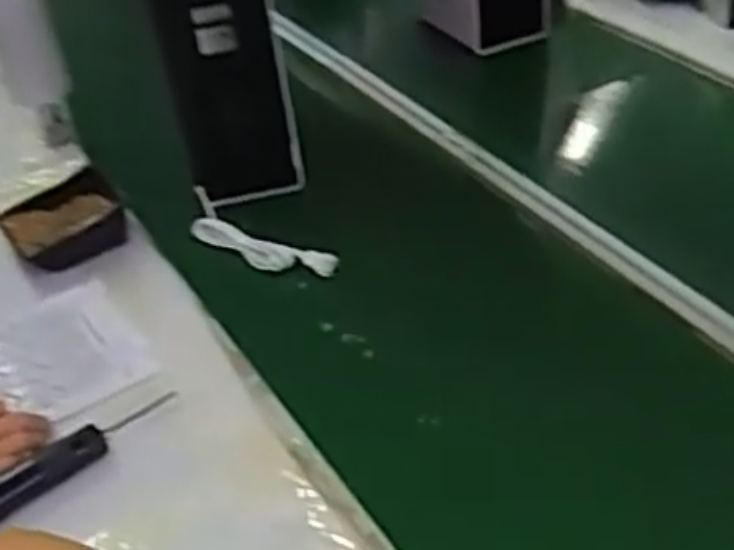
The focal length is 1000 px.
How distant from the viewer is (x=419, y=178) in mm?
1464

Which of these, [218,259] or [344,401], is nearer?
[344,401]

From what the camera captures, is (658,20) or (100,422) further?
(658,20)

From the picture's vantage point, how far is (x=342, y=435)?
39.86 inches

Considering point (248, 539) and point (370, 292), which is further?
point (370, 292)

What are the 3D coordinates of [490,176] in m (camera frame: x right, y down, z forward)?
(0.167, -0.132, 1.345)

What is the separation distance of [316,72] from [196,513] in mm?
952

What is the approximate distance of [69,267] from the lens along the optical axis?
125.1 centimetres

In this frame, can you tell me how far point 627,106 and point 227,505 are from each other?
1135 millimetres

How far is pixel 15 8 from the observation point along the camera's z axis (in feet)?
4.561

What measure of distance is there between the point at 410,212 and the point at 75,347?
0.435 meters

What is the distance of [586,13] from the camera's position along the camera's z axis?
1.807 metres

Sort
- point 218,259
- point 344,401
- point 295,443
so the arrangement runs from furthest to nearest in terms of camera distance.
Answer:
point 218,259, point 344,401, point 295,443

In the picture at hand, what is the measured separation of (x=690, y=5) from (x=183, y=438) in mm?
1271

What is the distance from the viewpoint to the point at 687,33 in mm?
1650

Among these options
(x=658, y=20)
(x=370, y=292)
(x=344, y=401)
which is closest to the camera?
(x=344, y=401)

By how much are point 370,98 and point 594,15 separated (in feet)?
1.611

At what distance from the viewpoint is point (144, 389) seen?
1.042 metres

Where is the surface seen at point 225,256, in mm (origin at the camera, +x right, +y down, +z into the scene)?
(-176, -23, 1288)

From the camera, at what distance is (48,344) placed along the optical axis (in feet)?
3.714

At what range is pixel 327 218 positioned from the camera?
134.3 centimetres

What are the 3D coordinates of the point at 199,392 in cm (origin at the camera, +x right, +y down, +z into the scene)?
(-16.6, 11.8, 102.1)

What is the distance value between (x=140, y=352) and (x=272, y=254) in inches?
9.06
